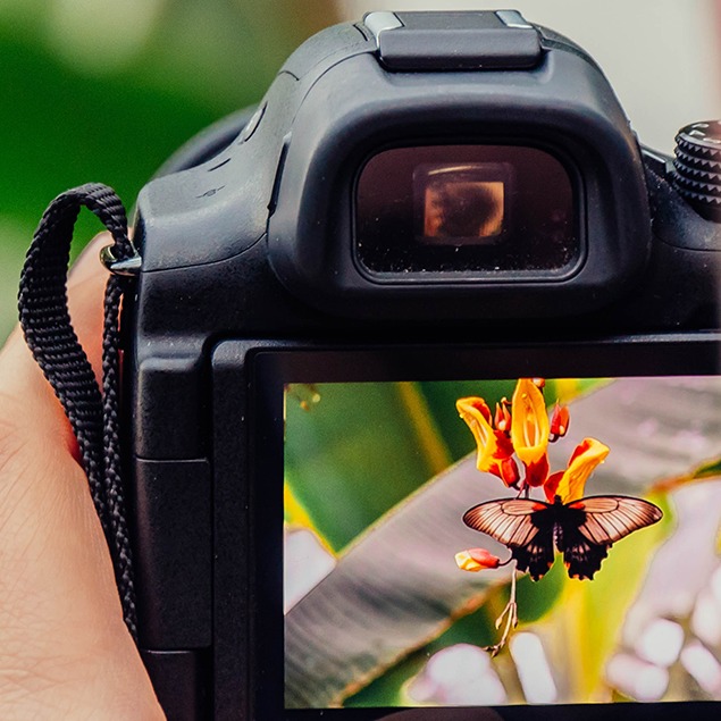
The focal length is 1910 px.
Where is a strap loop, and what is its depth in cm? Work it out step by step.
Pixel: (76, 363)
Endpoints: (63, 193), (134, 636)
Size in pixels = sqrt((134 - 63)**2 + (636 - 193)**2) = 449 px
Actual size ~ 7.5 cm
Distance = focal length * actual size / size in pixels = 1910 * 7.5 / 449 = 31.9 cm
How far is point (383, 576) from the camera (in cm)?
30.6
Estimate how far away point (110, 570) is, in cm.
31.3
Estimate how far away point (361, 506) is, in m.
0.303
